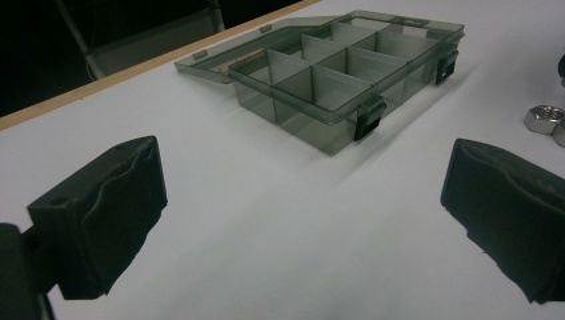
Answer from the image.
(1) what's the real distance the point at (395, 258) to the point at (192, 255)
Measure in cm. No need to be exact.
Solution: 11
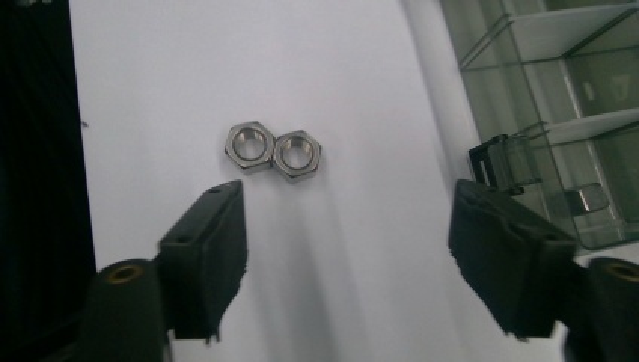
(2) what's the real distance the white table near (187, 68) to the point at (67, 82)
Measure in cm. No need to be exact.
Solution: 6
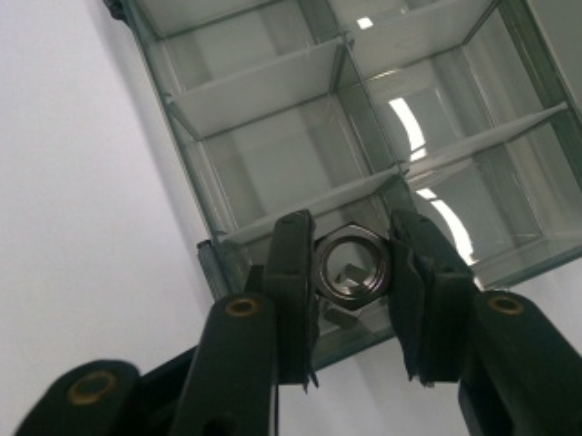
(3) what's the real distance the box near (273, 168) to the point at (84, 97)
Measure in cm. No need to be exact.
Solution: 9
